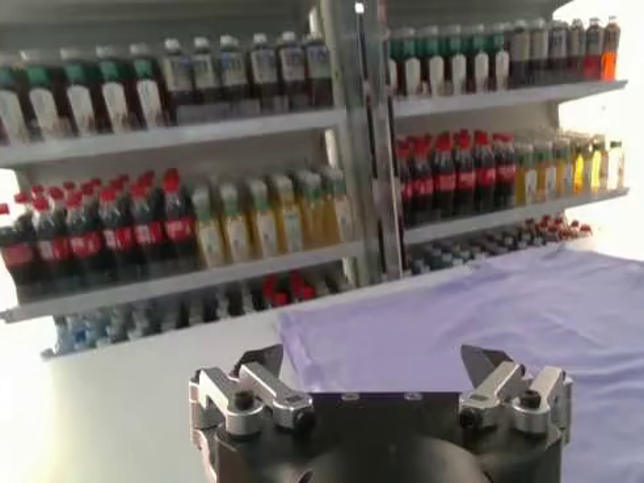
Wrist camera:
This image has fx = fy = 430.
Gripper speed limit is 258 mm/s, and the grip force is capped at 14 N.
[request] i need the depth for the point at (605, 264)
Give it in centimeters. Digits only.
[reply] 54.4
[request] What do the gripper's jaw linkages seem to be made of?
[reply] They seem to be made of silvery metal.
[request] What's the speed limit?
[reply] 258 mm/s
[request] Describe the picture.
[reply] A gripper faces a white surface with a purple cloth spread on it, in front of shelves lined with bottled drinks.
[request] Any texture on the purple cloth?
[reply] Soft wrinkles and folds
